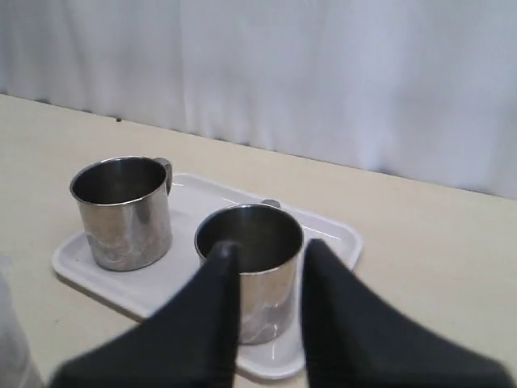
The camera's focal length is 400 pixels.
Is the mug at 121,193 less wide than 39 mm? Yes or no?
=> no
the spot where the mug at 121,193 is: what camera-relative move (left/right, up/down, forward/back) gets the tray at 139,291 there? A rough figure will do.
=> 32 mm to the left, then 86 mm up, then 45 mm forward
